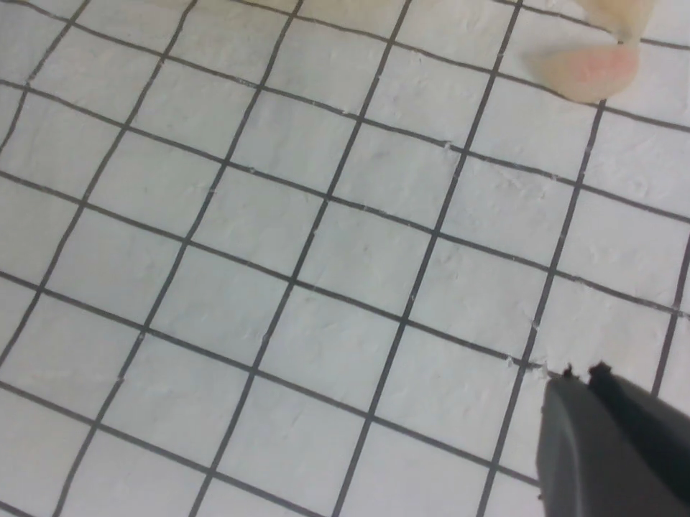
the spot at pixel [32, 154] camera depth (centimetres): 29.6
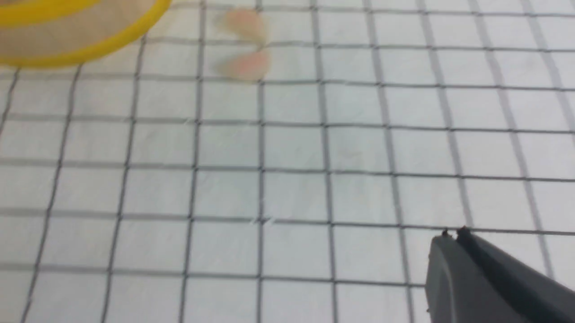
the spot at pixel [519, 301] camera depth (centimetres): 8.2
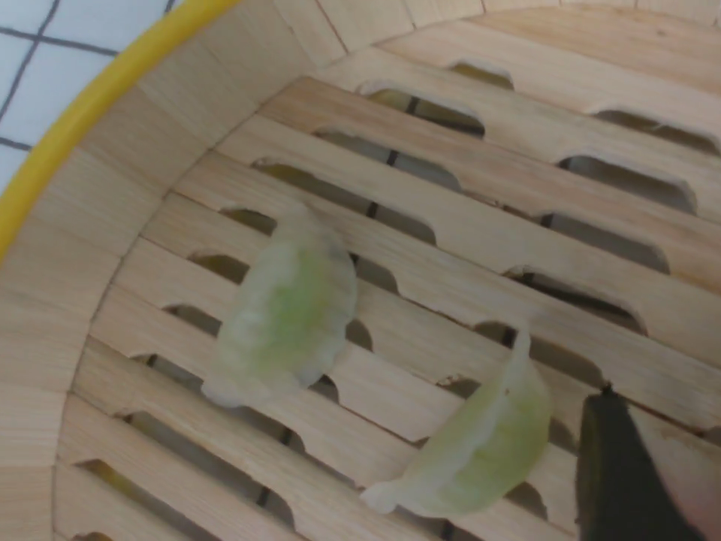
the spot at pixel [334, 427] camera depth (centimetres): 15.1
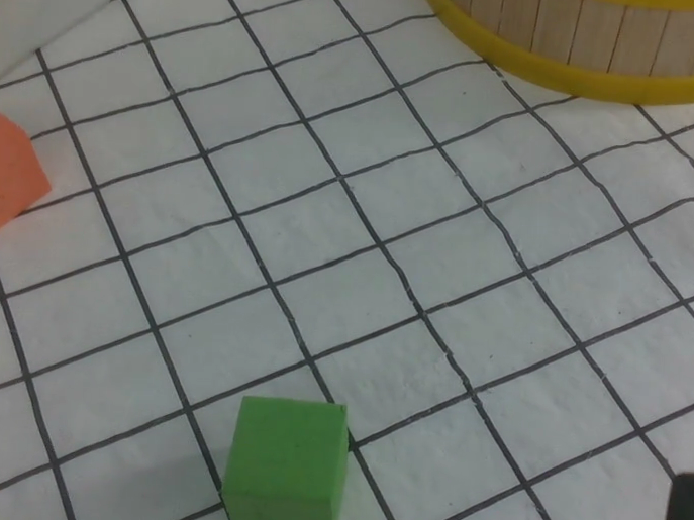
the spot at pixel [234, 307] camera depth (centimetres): 36.8
